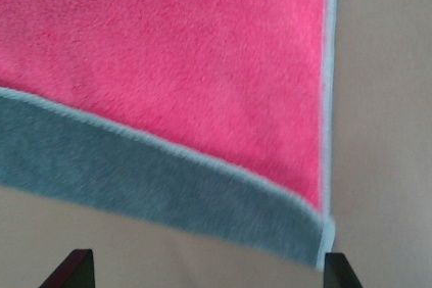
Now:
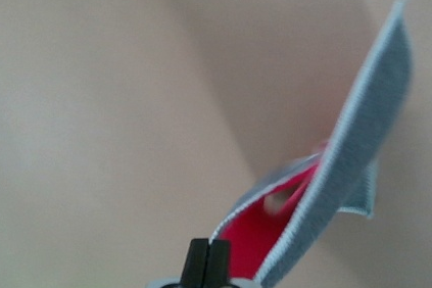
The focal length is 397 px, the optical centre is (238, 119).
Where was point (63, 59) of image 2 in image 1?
out of view
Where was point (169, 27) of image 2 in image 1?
out of view
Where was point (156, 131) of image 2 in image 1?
out of view
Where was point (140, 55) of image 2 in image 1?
out of view
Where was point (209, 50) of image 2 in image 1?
out of view
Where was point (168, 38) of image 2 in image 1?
out of view
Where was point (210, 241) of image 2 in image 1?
on the gripper
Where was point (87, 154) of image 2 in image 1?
out of view
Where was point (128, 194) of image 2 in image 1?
out of view
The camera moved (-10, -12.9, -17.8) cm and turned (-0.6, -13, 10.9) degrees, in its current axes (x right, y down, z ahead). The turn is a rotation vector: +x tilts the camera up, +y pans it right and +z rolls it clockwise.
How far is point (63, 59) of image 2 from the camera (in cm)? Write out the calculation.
In image 1: out of view, so can't triangulate
Depth by eye ≈ 48.3 cm
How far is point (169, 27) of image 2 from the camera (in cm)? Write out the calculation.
In image 1: out of view, so can't triangulate
Depth by eye ≈ 41.9 cm
